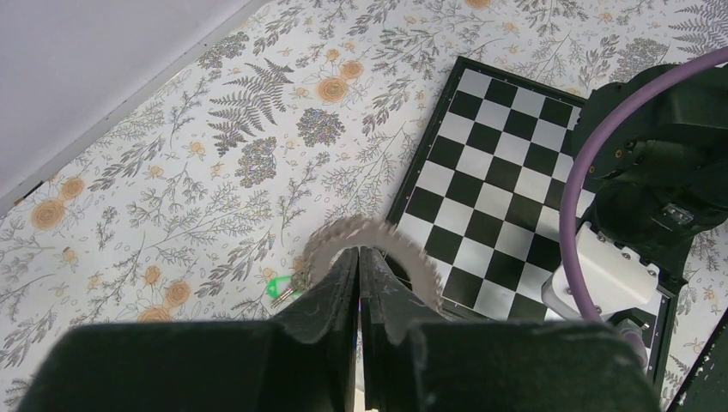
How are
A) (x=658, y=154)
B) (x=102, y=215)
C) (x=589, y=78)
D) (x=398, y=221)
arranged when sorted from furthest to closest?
1. (x=589, y=78)
2. (x=102, y=215)
3. (x=398, y=221)
4. (x=658, y=154)

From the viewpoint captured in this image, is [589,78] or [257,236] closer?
[257,236]

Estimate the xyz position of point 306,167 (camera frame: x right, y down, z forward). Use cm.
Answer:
(-7.5, -5.3, 46.2)

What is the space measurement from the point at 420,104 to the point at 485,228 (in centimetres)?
18.8

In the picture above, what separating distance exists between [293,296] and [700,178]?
0.362m

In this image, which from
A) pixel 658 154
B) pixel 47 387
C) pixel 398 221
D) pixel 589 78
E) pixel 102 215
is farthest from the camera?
pixel 589 78

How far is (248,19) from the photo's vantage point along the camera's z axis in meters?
0.539

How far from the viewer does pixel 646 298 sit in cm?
24.2

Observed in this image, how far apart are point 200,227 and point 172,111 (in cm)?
17.4

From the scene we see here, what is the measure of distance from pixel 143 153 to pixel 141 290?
0.177 metres

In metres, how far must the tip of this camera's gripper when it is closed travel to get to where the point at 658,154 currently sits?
0.180

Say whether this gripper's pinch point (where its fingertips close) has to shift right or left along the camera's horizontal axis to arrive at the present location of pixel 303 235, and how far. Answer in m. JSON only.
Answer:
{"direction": "left", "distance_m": 0.071}

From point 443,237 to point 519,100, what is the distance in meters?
0.206

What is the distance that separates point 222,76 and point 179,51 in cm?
7.9

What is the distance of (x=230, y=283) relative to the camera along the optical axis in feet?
1.378

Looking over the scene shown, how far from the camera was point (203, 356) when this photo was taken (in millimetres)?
31

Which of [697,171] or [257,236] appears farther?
[257,236]

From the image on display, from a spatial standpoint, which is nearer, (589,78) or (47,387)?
(47,387)

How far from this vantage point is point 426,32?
20.63 inches

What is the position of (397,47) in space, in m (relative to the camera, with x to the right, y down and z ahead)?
(0.045, -0.228, 0.517)

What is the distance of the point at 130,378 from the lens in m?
0.030

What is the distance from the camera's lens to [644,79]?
19.1 centimetres

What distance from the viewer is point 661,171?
0.210 m

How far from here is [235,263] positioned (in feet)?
1.402

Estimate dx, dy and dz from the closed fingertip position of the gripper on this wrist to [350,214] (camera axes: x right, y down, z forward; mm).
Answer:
(-16, -14, 293)

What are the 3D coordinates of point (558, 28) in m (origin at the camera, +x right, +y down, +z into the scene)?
(0.275, -0.258, 0.521)

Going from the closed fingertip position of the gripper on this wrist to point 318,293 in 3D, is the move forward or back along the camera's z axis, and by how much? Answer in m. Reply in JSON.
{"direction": "back", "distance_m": 0.055}
